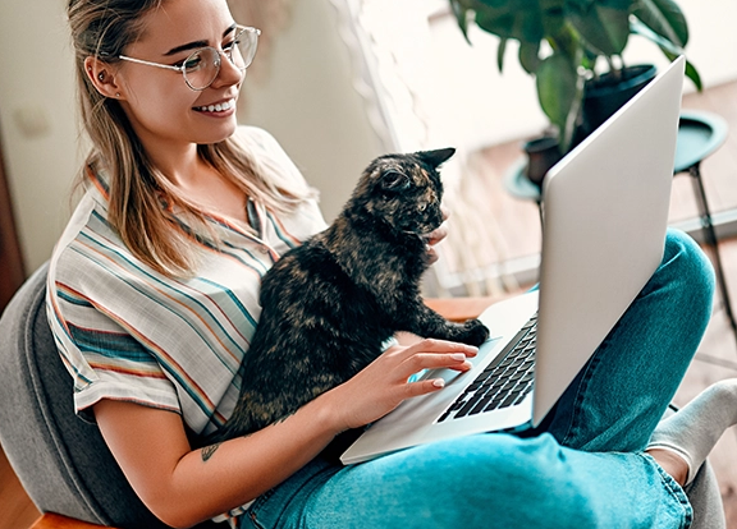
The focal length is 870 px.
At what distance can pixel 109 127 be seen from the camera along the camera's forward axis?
138 centimetres

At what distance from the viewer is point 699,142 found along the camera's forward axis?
2013 millimetres

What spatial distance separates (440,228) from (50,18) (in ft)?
5.87

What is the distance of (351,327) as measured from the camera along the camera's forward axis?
1273 millimetres

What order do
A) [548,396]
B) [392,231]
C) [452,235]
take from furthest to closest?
1. [452,235]
2. [392,231]
3. [548,396]

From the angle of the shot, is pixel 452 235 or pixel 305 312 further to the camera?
pixel 452 235

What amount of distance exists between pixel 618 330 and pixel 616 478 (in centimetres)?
29

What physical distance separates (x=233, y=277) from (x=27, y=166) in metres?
1.68

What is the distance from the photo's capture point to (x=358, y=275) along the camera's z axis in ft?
4.12

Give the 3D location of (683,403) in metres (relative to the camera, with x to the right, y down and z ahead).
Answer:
(0.75, 0.33, 2.07)

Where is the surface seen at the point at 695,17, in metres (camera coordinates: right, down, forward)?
(1.09, -0.83, 2.88)

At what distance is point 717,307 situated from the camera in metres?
2.47

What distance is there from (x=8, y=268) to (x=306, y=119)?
3.51ft

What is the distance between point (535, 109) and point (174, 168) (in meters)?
1.80

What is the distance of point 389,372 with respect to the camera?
45.5 inches

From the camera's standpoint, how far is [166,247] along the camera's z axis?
1323mm

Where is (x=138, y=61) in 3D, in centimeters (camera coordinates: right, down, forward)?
(-35, -31, 130)

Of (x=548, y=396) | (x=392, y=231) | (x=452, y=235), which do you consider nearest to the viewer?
(x=548, y=396)

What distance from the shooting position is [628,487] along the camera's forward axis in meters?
1.10

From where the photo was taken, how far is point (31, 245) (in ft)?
9.32

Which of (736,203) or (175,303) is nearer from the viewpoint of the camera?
(175,303)

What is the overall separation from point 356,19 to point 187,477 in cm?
173

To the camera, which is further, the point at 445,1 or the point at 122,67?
the point at 445,1
